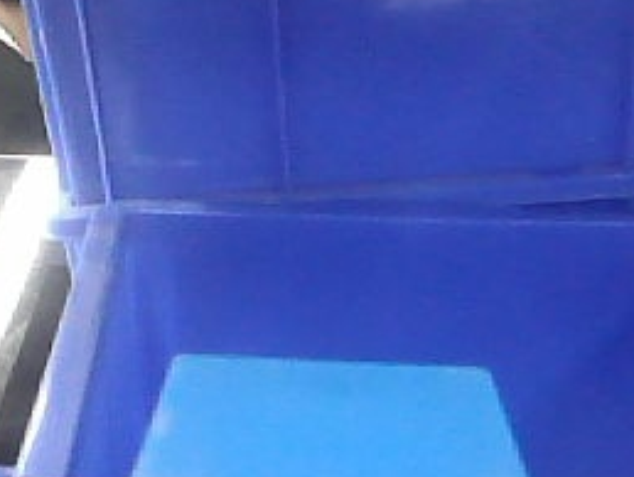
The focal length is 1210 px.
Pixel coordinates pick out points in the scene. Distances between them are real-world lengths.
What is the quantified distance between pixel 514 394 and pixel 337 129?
0.18 meters

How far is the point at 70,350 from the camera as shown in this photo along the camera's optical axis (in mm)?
493

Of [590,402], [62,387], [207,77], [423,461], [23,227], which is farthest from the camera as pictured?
[23,227]

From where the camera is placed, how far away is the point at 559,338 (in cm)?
66.8

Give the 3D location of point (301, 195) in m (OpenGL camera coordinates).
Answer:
(-0.009, 0.023, -0.657)

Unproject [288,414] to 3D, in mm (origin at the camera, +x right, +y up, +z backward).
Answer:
(-3, -17, -116)

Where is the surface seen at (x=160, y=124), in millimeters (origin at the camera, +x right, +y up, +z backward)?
(-83, 60, -642)

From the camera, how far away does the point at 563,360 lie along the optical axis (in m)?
0.67

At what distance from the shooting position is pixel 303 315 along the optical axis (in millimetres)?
656

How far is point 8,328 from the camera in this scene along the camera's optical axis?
2.638ft

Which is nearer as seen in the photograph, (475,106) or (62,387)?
(62,387)

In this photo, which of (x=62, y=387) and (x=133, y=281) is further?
(x=133, y=281)

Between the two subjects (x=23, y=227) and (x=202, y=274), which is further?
(x=23, y=227)

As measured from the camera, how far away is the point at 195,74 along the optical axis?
632 millimetres

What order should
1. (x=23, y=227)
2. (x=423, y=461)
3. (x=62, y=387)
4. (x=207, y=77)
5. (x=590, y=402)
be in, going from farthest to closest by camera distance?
(x=23, y=227), (x=590, y=402), (x=207, y=77), (x=62, y=387), (x=423, y=461)

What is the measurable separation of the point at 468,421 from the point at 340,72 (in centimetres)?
53.1

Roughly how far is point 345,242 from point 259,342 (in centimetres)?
7.3

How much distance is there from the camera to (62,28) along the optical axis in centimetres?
62.2

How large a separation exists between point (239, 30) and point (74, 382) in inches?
9.03

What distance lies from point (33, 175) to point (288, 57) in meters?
0.49

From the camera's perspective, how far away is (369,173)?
0.66m

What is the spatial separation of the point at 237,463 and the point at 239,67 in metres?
0.54

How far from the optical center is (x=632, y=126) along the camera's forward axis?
66.2cm
